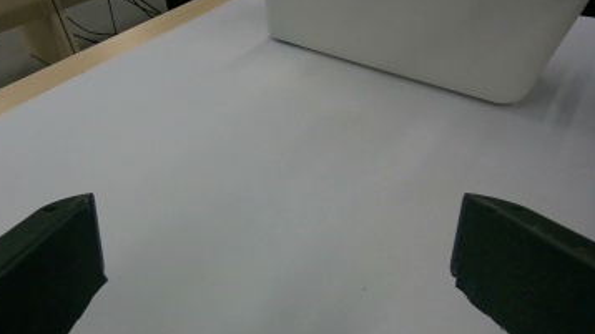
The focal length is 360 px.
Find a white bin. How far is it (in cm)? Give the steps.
Pixel: (466, 35)
Opposite edges: (285, 41), (560, 41)
Apparent span = 560 - 285 = 275 px
Physical span ≈ 24.2 cm
Depth = focal length · physical span / apparent span = 360 · 24.2 / 275 = 31.7 cm
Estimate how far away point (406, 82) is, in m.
0.349
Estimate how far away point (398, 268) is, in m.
0.210
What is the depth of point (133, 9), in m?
1.733
